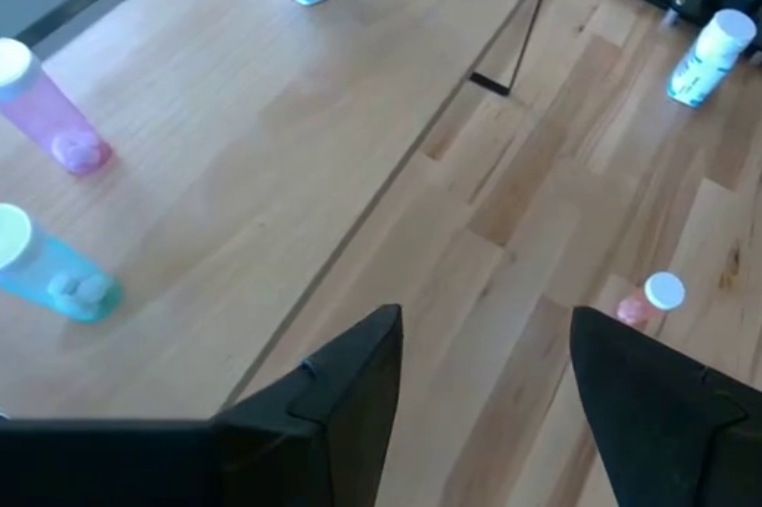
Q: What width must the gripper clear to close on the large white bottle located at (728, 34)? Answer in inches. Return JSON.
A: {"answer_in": 1.6}
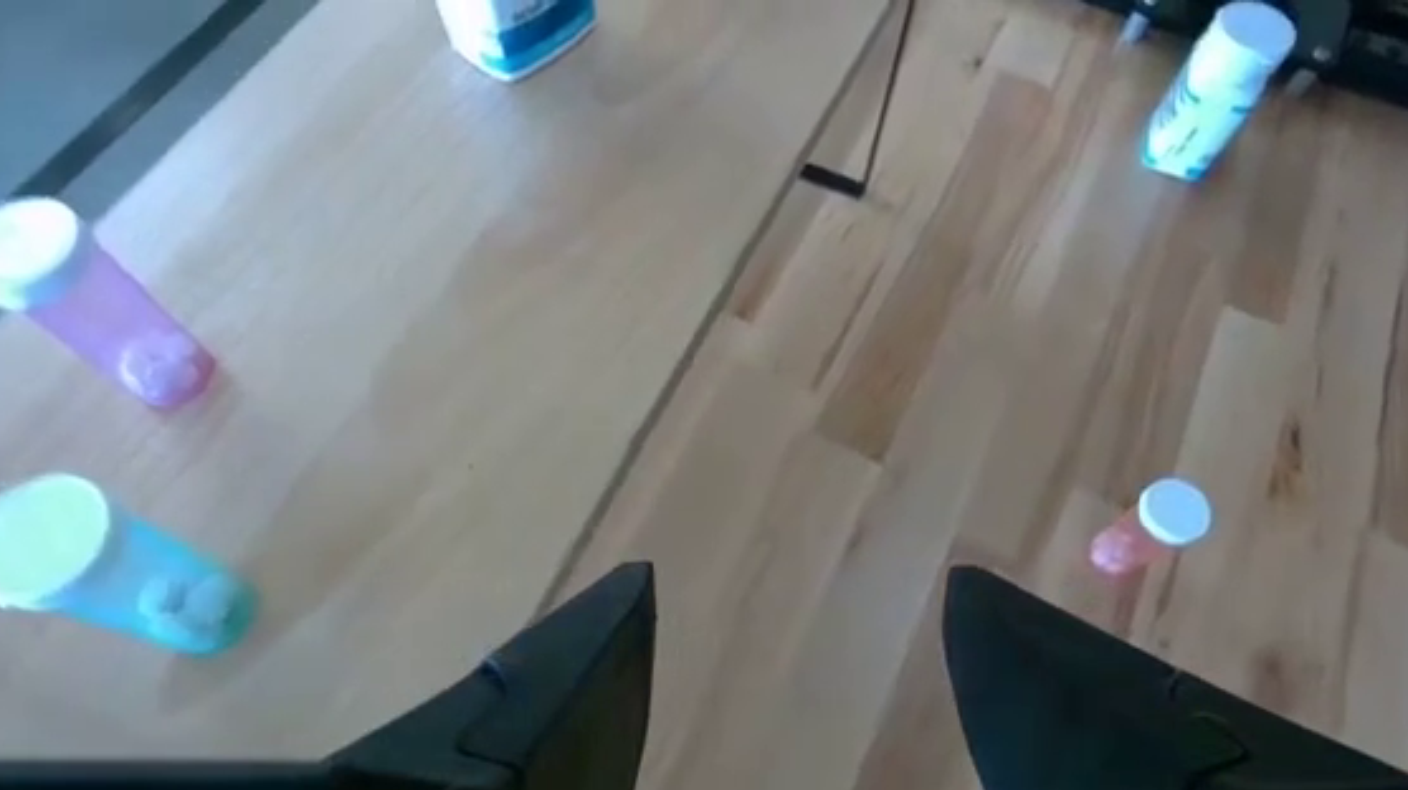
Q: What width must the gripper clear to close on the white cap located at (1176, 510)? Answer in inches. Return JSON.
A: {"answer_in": 1.2}
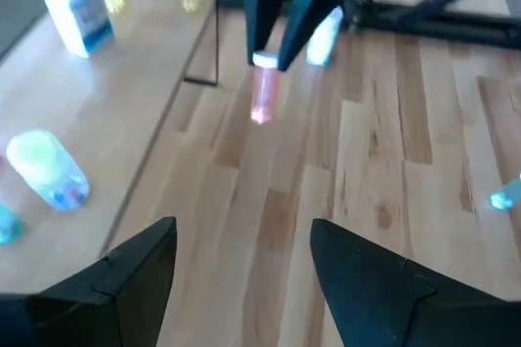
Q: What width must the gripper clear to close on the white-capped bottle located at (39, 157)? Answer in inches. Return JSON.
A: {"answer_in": 1.3}
